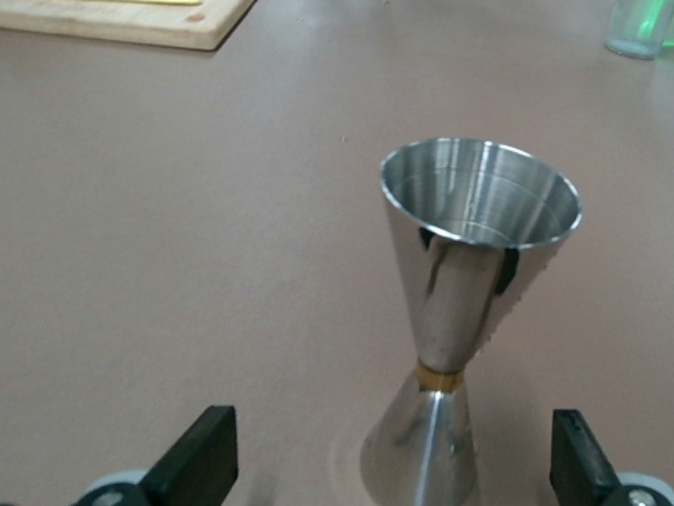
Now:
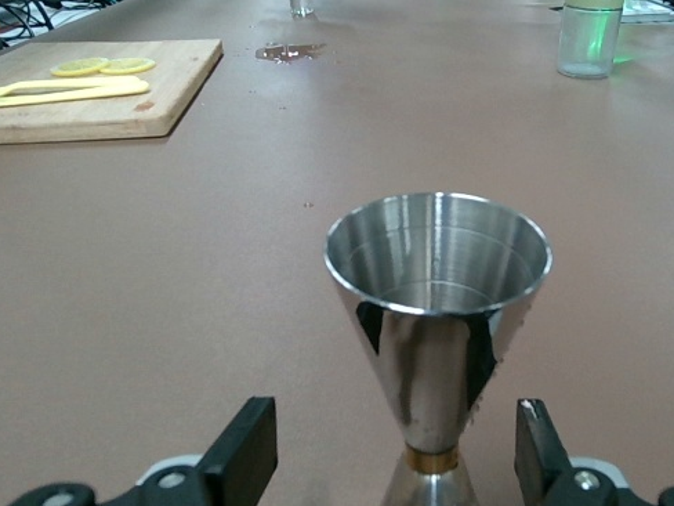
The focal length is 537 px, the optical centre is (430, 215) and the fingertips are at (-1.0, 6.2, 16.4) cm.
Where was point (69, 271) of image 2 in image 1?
[114, 167]
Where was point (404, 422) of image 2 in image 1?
[422, 339]
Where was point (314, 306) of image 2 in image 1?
[340, 233]
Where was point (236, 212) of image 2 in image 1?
[275, 134]
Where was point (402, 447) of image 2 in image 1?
[414, 363]
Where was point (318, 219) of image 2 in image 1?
[351, 153]
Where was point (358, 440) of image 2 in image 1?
[367, 359]
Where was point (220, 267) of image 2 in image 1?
[255, 184]
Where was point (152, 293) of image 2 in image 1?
[189, 199]
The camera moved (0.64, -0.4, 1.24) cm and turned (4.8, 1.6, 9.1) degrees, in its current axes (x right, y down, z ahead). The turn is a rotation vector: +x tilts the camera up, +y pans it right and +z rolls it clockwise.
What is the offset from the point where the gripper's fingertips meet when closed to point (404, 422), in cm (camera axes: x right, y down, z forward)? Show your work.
In image 1: (422, 339)
Lens distortion: small
Corrected for the turn = (422, 339) rotated by (-4.8, -1.6, -9.1) degrees = (430, 388)
Shift in y = 388 - 422 = -34 px
Pixels from centre = 388 - 215 = 173 px
Depth = (focal length * move down - pixels from centre * move ahead) / shift = (537 * (-0.4) - 173 * 1.24) / (-34) = (-214.8 - 214.52) / (-34) = -429.32 / (-34) = 12.6 cm
Right of the camera = (x - centre x) * depth / focal length = (404 - 430) * 12.6 / 537 = -0.6 cm
Down from the camera = (y - centre y) * depth / focal length = (422 - 215) * 12.6 / 537 = 4.9 cm
From the fingertips = (right, down, depth) - fingertips = (-0.6, 4.9, 12.6) - (-1.0, 6.2, 16.4) = (0.4, -1.3, -3.8) cm
Between the fingers? maybe
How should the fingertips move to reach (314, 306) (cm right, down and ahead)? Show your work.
In image 1: (340, 233)
Lens distortion: small
Corrected for the turn = (340, 233) rotated by (-4.8, -1.6, -9.1) degrees = (331, 294)
Shift in x = 331 - 314 = 17 px
Pixels from centre = 331 - 430 = -99 px
Depth = (focal length * move right - pixels from centre * move ahead) / shift = (537 * 0.64 - (-99) * 1.24) / 17 = (343.68 - (-122.76)) / 17 = 466.44 / 17 = 27.4 cm
Right of the camera = (x - centre x) * depth / focal length = (314 - 430) * 27.4 / 537 = -5.9 cm
Down from the camera = (y - centre y) * depth / focal length = (306 - 215) * 27.4 / 537 = 4.6 cm
From the fingertips = (right, down, depth) - fingertips = (-5.9, 4.6, 27.4) - (-1.0, 6.2, 16.4) = (-4.9, -1.6, 11.0) cm
Between the fingers? no
